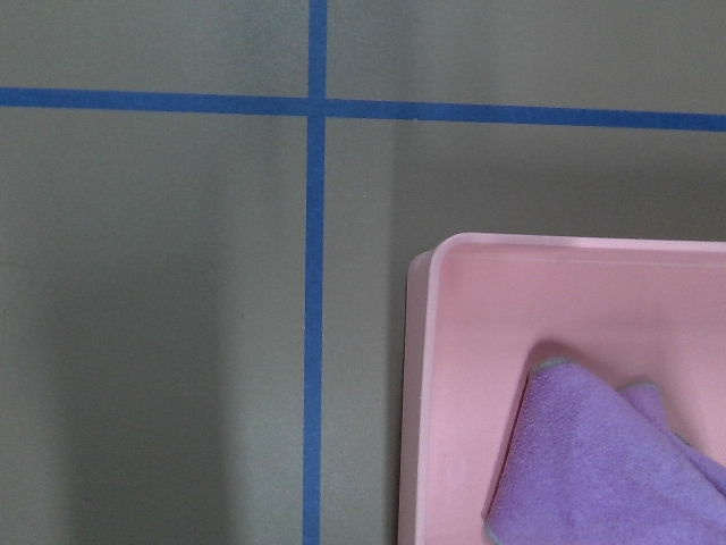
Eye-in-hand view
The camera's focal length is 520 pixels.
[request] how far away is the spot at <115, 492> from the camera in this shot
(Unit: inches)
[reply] The distance between the camera and the spot at <115, 492> comes out to 11.7 in.
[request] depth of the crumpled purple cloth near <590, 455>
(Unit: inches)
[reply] The crumpled purple cloth near <590, 455> is at a depth of 10.6 in.
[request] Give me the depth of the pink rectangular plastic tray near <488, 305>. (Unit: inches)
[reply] The pink rectangular plastic tray near <488, 305> sits 12.1 in from the camera.
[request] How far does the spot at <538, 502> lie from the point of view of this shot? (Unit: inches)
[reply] Seen from the camera, the spot at <538, 502> lies at a depth of 11.2 in.
